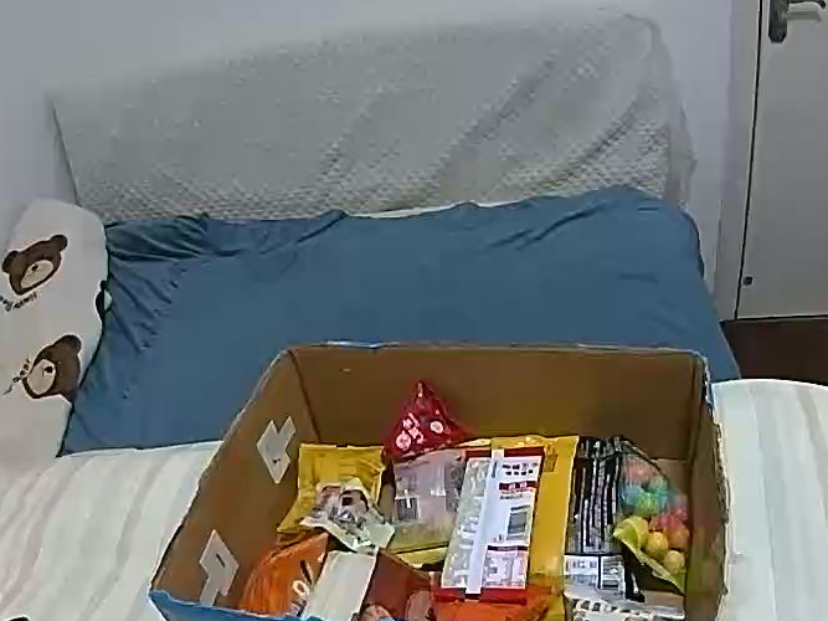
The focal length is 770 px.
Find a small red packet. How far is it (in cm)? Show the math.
Pixel: (426, 427)
Endpoints: (387, 457), (445, 408)
Apparent size = √((445 − 387)² + (457 − 408)²) = 76 px
Physical size ≈ 6.7 cm
Distance = focal length × physical size ÷ apparent size = 770 × 6.7 ÷ 76 = 67.9 cm
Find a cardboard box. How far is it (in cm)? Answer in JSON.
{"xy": [322, 394], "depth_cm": 71.0}
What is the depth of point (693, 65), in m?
1.844
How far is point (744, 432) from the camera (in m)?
0.698
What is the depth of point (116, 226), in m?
2.208
